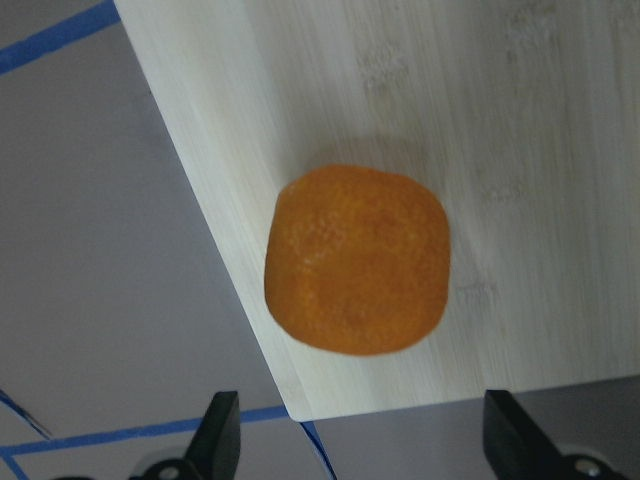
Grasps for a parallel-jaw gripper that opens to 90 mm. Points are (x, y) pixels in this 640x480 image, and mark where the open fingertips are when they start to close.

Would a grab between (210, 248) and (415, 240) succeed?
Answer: No

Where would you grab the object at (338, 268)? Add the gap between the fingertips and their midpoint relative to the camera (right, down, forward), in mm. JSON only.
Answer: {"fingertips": [[247, 243], [479, 263]], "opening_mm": 89, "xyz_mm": [14, 4, 177]}

